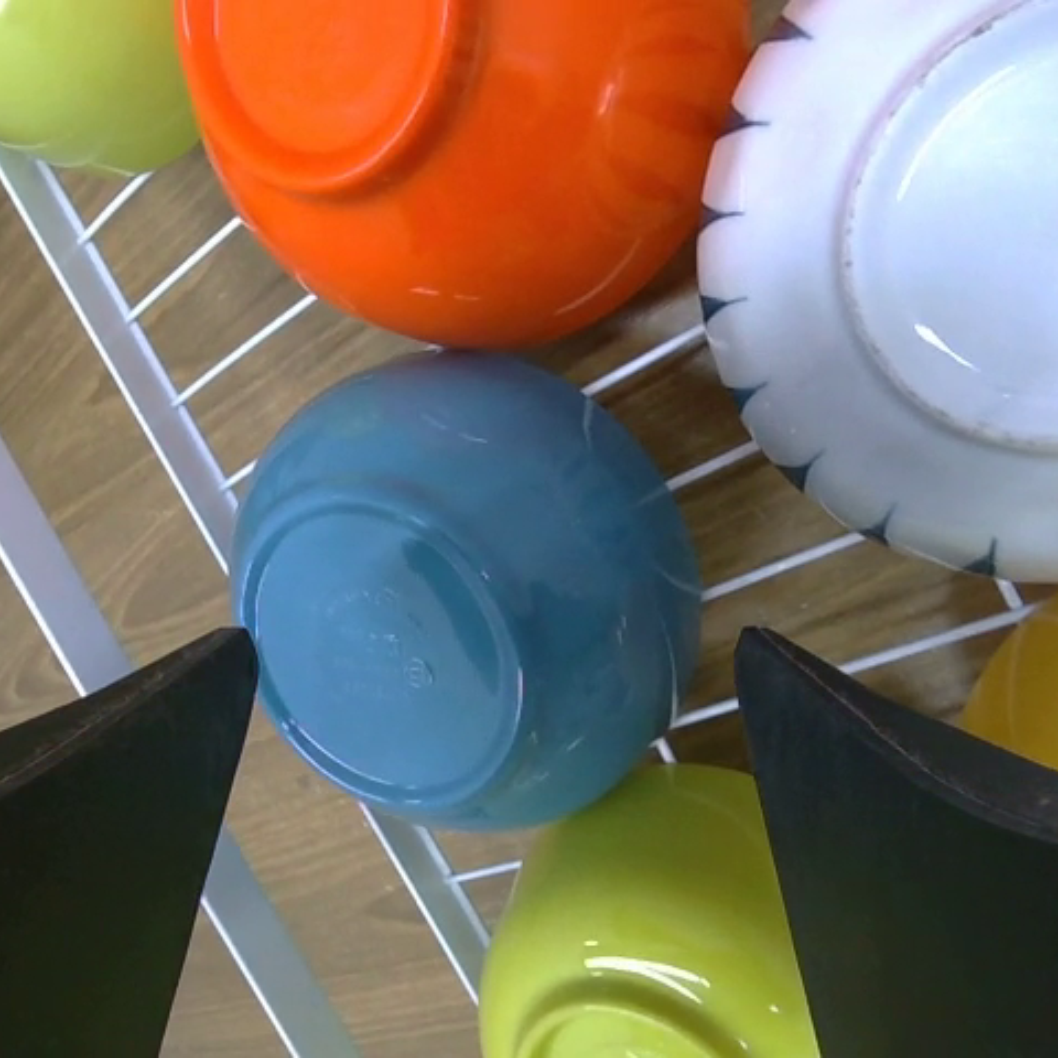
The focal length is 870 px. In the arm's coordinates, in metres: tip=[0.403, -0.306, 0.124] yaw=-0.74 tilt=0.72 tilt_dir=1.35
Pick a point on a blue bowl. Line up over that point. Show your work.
Blue bowl: pixel (466, 567)
Where the gripper would land: (524, 621)
Error right in the picture ≈ -0.012 m
Error up in the picture ≈ 0.010 m
Picture right, in the arm's axes = (cos(yaw), sin(yaw)) = (cos(-0.74), sin(-0.74)) = (0.738, -0.674)
Picture up, in the arm's axes = (-sin(yaw), cos(yaw)) = (0.674, 0.738)
Move = error right × picture right + error up × picture up = -0.012 × (0.738, -0.674) + 0.010 × (0.674, 0.738) = (-0.002, 0.015) m
Target = tip + move = (0.403, -0.306) + (-0.002, 0.015) = (0.401, -0.291) m
Length of the move = √((-0.002)² + 0.015²) = 0.015 m
Lined up before the move (within 0.02 m)? 0.015 < 0.02, so yes
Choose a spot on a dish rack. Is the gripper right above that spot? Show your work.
Dish rack: pixel (911, 627)
Where the gripper would land: (524, 621)
Error right in the picture ≈ 0.069 m
Error up in the picture ≈ -0.022 m
Picture right, in the arm's axes = (cos(yaw), sin(yaw)) = (cos(-0.74), sin(-0.74)) = (0.738, -0.674)
Picture up, in the arm's axes = (-sin(yaw), cos(yaw)) = (0.674, 0.738)
Move = error right × picture right + error up × picture up = 0.069 × (0.738, -0.674) + (-0.022) × (0.674, 0.738) = (0.036, -0.063) m
Target = tip + move = (0.403, -0.306) + (0.036, -0.063) = (0.439, -0.369) m
Length of the move = √(0.036² + (-0.063)²) = 0.073 m
Lined up (within 0.02 m)? 0.073 ≥ 0.02, so no
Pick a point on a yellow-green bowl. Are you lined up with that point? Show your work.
Yellow-green bowl: pixel (642, 942)
Where the gripper would land: (524, 621)
Error right in the picture ≈ 0.025 m
Error up in the picture ≈ -0.064 m
Picture right, in the arm's axes = (cos(yaw), sin(yaw)) = (cos(-0.74), sin(-0.74)) = (0.738, -0.674)
Picture up, in the arm's axes = (-sin(yaw), cos(yaw)) = (0.674, 0.738)
Move = error right × picture right + error up × picture up = 0.025 × (0.738, -0.674) + (-0.064) × (0.674, 0.738) = (-0.025, -0.064) m
Target = tip + move = (0.403, -0.306) + (-0.025, -0.064) = (0.378, -0.370) m
Length of the move = √((-0.025)² + (-0.064)²) = 0.069 m
Lined up (within 0.02 m)? 0.069 ≥ 0.02, so no
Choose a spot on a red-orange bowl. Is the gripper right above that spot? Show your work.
Red-orange bowl: pixel (470, 170)
Where the gripper would land: (524, 621)
Error right in the picture ≈ -0.006 m
Error up in the picture ≈ 0.077 m
Picture right, in the arm's axes = (cos(yaw), sin(yaw)) = (cos(-0.74), sin(-0.74)) = (0.738, -0.674)
Picture up, in the arm's axes = (-sin(yaw), cos(yaw)) = (0.674, 0.738)
Move = error right × picture right + error up × picture up = -0.006 × (0.738, -0.674) + 0.077 × (0.674, 0.738) = (0.047, 0.061) m
Target = tip + move = (0.403, -0.306) + (0.047, 0.061) = (0.450, -0.245) m
Length of the move = √(0.047² + 0.061²) = 0.077 m
Lined up (within 0.02 m)? 0.077 ≥ 0.02, so no
